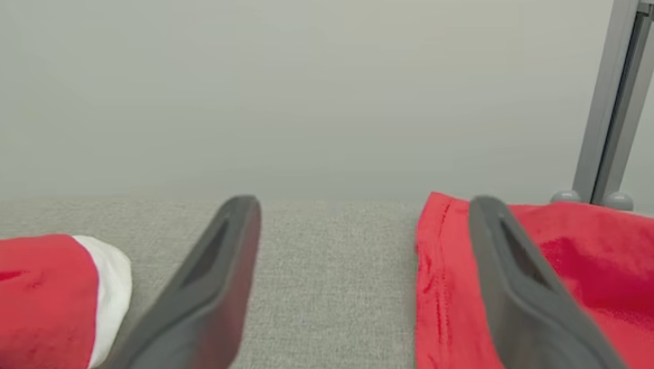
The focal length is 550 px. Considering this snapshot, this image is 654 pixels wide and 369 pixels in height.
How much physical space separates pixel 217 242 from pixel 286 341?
0.202 meters

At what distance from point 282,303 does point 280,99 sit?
0.427m

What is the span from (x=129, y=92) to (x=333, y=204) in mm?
404

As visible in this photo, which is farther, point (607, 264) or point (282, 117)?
point (282, 117)

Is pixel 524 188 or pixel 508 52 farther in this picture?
pixel 524 188

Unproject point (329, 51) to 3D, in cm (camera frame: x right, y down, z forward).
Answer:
(0.5, -16.2, 66.4)

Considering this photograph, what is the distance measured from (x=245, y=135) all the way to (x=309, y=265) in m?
0.409

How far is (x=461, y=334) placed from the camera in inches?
10.86

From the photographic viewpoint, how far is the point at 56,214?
0.442 m

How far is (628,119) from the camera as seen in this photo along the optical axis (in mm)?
659

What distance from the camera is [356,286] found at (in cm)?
32.4

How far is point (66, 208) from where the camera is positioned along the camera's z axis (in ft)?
1.489

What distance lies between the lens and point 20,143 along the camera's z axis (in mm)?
771

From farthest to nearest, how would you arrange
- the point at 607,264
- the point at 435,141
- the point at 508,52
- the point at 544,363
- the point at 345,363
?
the point at 435,141
the point at 508,52
the point at 607,264
the point at 345,363
the point at 544,363

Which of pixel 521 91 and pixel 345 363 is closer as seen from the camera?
pixel 345 363

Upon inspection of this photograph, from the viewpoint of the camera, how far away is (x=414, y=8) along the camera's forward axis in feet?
2.061

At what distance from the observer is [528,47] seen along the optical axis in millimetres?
632

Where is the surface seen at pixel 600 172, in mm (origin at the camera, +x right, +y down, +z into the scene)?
(370, -16, 705)

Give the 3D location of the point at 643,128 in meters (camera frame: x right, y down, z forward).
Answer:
(0.405, -0.071, 0.662)

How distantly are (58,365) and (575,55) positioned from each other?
61.2 centimetres

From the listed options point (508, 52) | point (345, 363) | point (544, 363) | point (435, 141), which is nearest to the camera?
point (544, 363)

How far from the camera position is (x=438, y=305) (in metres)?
0.293

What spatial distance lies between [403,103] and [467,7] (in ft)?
0.454
